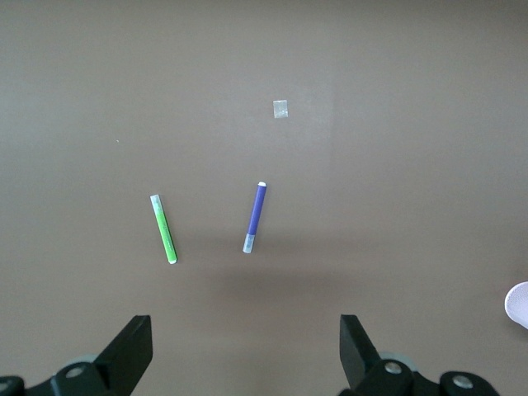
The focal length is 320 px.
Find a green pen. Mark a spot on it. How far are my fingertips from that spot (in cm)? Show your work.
Where the fingertips would meet: pixel (246, 322), depth ≈ 16.4 cm
Green pen: pixel (154, 198), depth ≈ 58.9 cm
Ahead = object depth − fingertip depth = 58.9 − 16.4 = 42.5 cm
Right of the fingertips ≈ -19.6 cm
Down from the fingertips ≈ -6.8 cm
Total distance = √(ahead² + right² + down²) = √(42.5² + (-19.6)² + (-6.8)²) = 47.3 cm
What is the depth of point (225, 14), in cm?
54.7
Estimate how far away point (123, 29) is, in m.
0.560
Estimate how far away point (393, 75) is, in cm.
54.3
